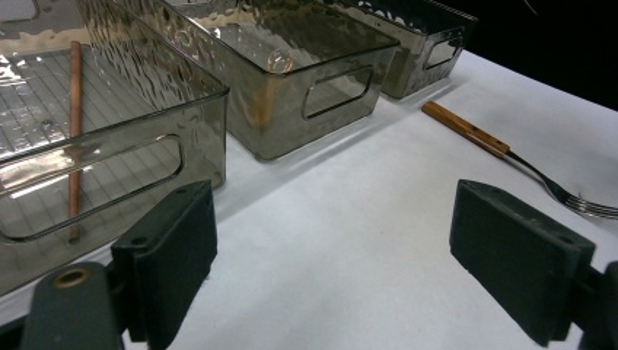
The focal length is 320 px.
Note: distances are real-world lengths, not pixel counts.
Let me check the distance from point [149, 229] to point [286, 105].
About 16.7 centimeters
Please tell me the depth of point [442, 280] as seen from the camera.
About 20.1 centimeters
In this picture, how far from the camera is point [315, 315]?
About 17.1 centimeters
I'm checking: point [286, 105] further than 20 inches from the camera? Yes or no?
No
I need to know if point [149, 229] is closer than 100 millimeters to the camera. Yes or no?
Yes
